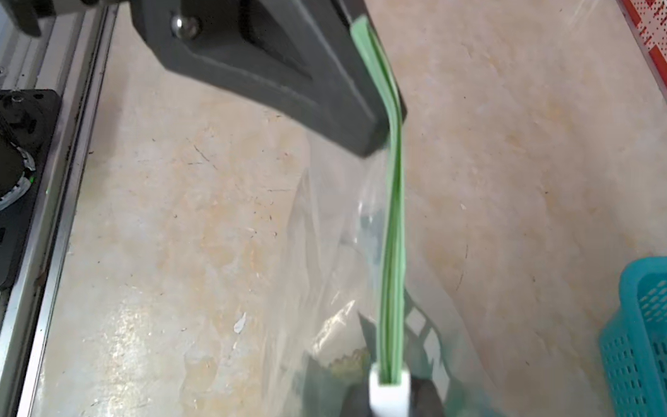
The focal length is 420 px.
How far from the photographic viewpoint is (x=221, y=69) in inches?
4.89

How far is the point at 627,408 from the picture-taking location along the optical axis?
340 millimetres

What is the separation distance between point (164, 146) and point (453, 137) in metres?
0.32

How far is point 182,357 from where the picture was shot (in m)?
0.39

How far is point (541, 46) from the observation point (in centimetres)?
54.6

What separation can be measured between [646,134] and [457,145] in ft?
0.83

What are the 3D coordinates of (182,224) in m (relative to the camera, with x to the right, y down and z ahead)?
(-0.145, 0.012, 0.439)

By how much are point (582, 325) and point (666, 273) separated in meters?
0.10

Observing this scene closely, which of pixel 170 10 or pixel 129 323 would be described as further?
pixel 129 323

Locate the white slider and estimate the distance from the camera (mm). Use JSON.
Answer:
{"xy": [390, 397], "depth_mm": 84}

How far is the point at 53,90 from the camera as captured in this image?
488mm

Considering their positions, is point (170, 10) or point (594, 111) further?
point (594, 111)

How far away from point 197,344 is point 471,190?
12.11 inches

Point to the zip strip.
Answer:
[392, 223]

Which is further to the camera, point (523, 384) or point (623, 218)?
point (623, 218)

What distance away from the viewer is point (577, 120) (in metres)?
0.50

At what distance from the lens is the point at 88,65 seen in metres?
0.51

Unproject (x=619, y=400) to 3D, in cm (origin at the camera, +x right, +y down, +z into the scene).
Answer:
(25.4, 15.8, 35.8)

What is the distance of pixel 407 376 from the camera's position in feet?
0.28
